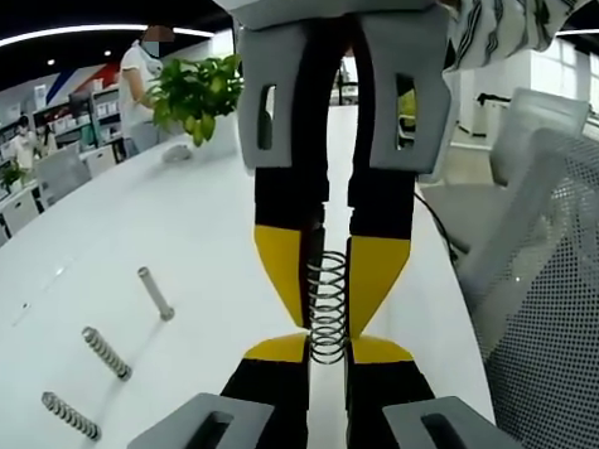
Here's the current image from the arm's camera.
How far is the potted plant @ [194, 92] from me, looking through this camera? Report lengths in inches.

23.9 inches

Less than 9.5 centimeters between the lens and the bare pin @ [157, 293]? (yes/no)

no

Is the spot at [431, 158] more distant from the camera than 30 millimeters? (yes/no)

yes

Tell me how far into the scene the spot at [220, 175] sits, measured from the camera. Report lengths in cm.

60.4 centimeters

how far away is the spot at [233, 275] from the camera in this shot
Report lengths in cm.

28.3 centimeters

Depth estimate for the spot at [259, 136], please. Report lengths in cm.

9.9 centimeters

